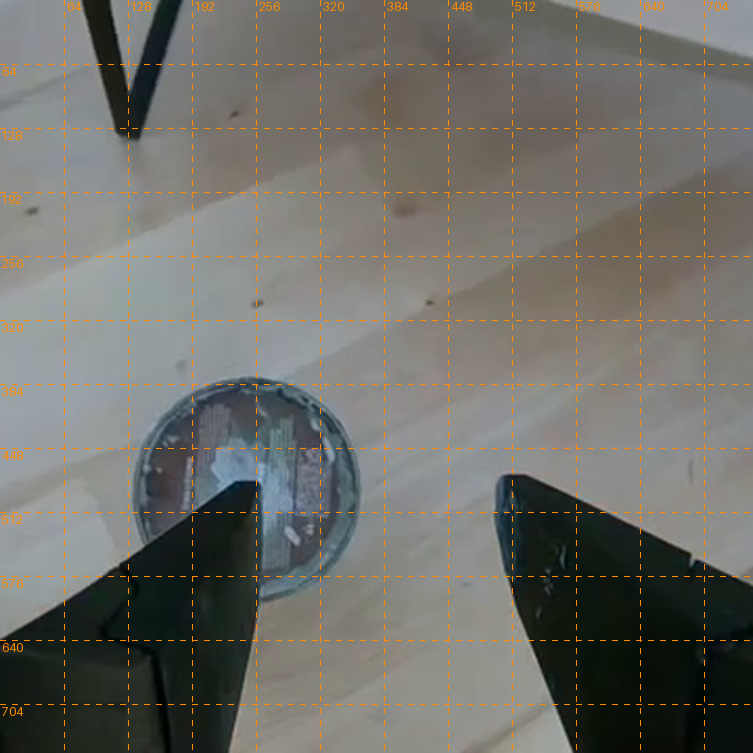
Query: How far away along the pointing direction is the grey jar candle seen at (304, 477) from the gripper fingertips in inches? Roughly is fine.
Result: 4
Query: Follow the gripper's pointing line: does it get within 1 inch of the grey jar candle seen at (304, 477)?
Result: nope
